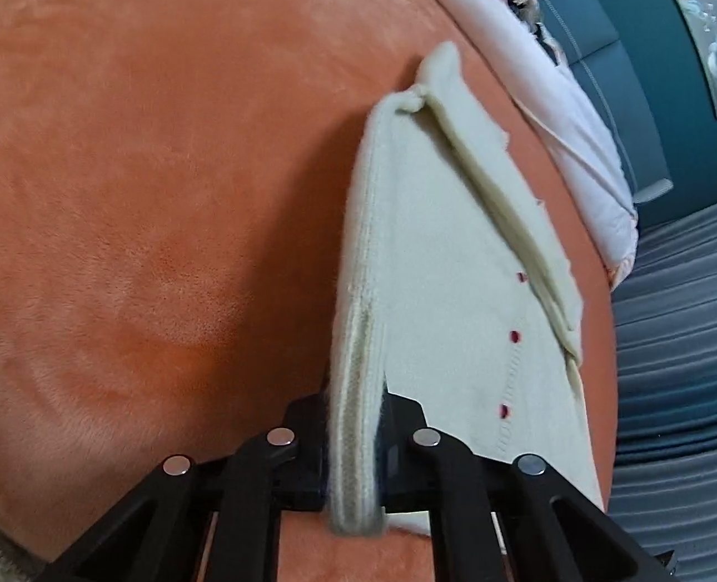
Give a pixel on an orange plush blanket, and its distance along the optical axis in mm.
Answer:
(132,211), 117 mm

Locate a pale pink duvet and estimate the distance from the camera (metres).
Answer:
(548,88), 0.726 metres

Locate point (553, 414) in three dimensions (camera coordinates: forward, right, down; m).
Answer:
(0.350, 0.237, 0.151)

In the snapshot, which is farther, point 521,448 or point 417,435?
point 521,448

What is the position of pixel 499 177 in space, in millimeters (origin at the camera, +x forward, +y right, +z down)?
(342, 157, -125)

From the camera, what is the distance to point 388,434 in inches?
3.40

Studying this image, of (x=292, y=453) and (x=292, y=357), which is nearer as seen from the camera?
(x=292, y=453)

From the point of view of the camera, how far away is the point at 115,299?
0.354ft

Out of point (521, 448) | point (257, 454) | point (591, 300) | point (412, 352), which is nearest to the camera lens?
point (257, 454)

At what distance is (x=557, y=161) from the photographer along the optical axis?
902 millimetres

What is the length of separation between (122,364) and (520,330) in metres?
0.34

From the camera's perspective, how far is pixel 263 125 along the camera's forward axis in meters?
0.18

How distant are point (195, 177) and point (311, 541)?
0.19m

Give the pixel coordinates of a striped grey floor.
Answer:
[711, 343]

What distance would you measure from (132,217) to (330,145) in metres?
0.14

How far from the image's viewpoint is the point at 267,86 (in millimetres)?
184

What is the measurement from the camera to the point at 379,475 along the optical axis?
77 millimetres

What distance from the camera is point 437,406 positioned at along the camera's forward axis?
0.671 ft

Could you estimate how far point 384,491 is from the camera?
70mm

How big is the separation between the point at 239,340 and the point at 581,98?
126.9 centimetres

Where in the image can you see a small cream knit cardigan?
(443,266)
